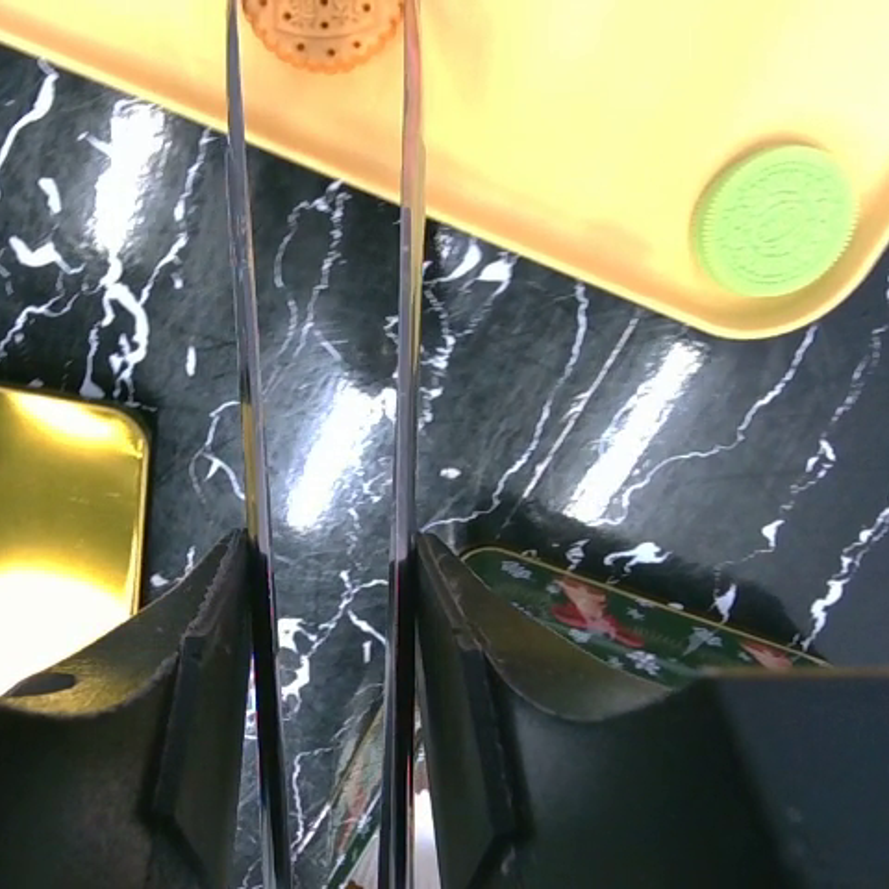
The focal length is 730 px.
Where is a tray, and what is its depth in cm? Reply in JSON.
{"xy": [586, 121], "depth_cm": 21.4}
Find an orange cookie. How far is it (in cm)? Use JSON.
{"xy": [319, 36], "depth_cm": 20.0}
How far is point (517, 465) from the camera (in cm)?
26.5
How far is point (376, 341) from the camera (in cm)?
24.8
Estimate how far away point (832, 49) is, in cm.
20.3
